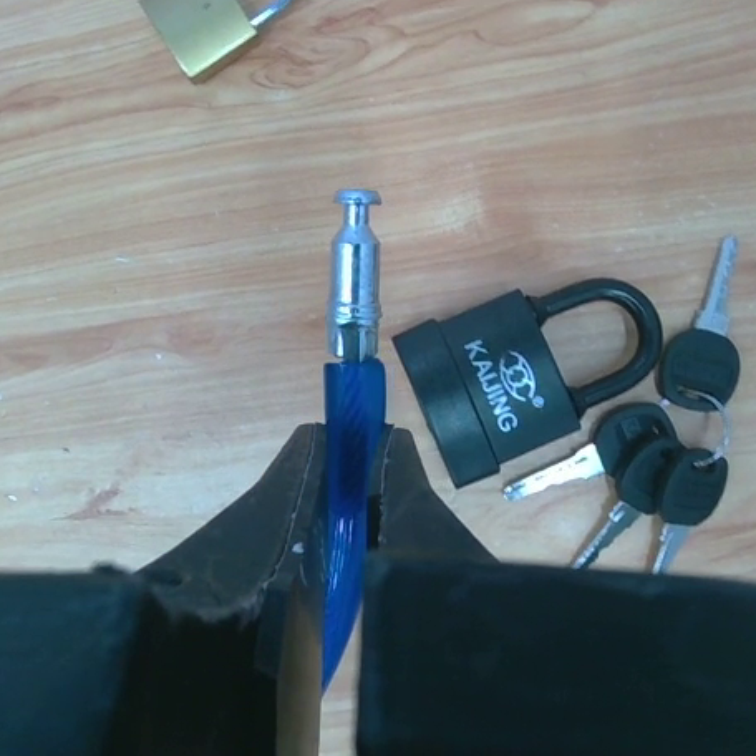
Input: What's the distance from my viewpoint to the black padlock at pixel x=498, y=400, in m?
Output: 0.235 meters
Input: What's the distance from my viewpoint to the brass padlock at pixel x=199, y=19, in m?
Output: 0.263 meters
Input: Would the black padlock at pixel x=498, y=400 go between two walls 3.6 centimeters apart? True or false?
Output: False
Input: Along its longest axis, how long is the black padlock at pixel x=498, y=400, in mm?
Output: 88 millimeters
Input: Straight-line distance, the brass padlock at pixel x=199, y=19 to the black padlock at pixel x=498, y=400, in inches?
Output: 7.0 inches
